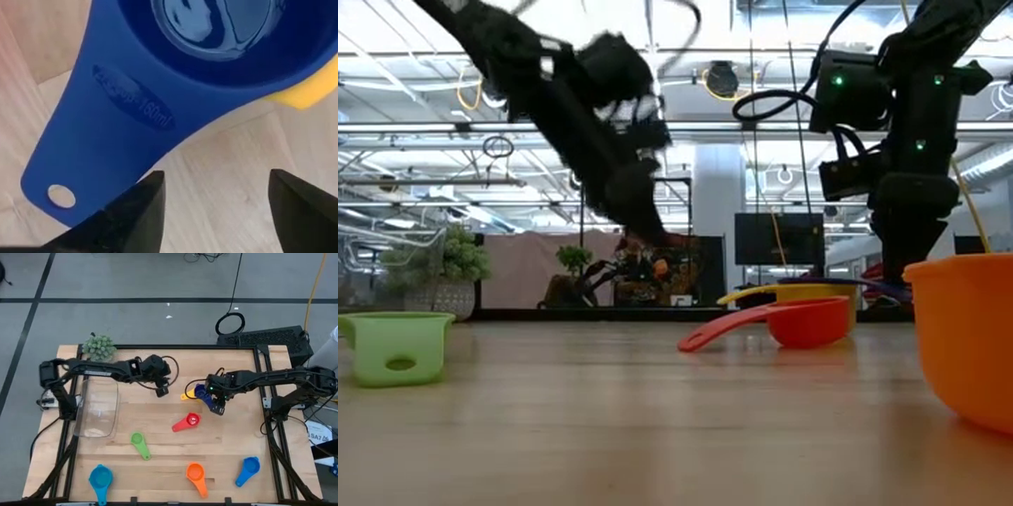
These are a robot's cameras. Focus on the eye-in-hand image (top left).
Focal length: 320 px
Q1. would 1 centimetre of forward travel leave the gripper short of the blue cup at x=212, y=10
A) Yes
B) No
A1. A)

